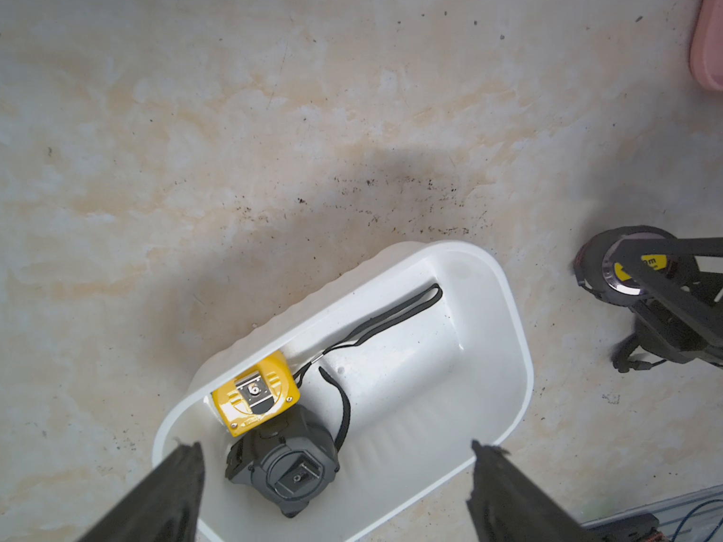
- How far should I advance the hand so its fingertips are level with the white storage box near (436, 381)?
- 6.0 in.
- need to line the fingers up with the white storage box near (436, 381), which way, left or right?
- Right.
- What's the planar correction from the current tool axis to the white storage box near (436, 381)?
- 3.9 in right / 4.8 in down.
